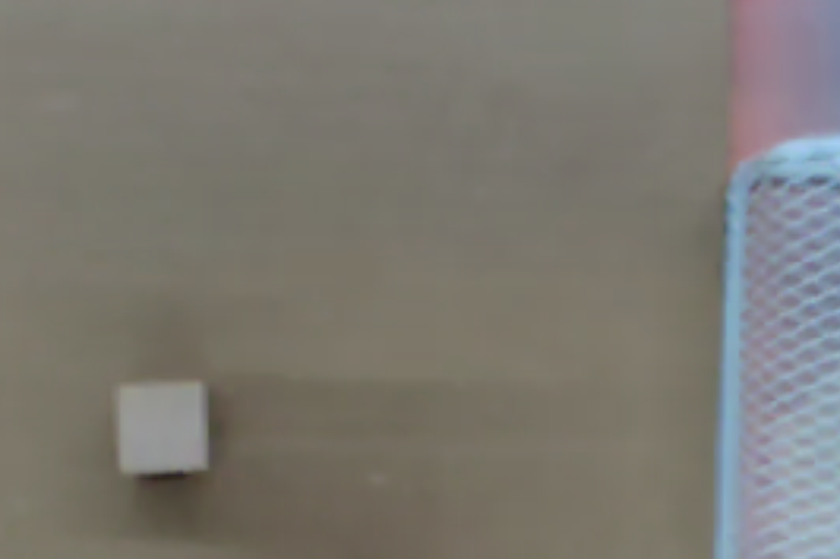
Hey, how wide's the cube located at [165, 427]? Reply in plain English. -> About 0.021 meters, judging by the image.
